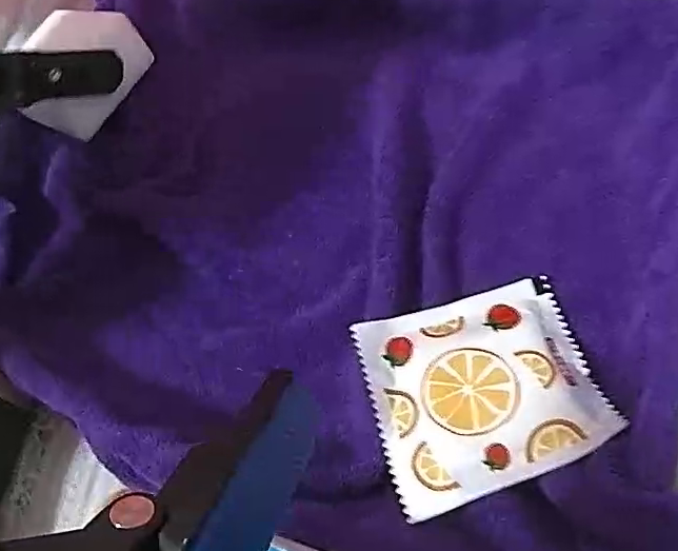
Prompt: Which is farther out, the spot at pixel x=326, y=195 or the spot at pixel x=595, y=314?
[A] the spot at pixel x=326, y=195 [B] the spot at pixel x=595, y=314
Response: [A] the spot at pixel x=326, y=195

Prompt: Distance of the spot at pixel x=560, y=201 from the lens?
[A] 10.8 cm [B] 5.6 cm [C] 20.9 cm
Response: [C] 20.9 cm

Prompt: What distance separates the spot at pixel x=75, y=484 from the camera?
[A] 23.6 cm [B] 16.6 cm
Response: [A] 23.6 cm

Prompt: Which lies at the greater depth: the spot at pixel x=71, y=66 or the spot at pixel x=25, y=120?
[A] the spot at pixel x=25, y=120 [B] the spot at pixel x=71, y=66
Response: [A] the spot at pixel x=25, y=120

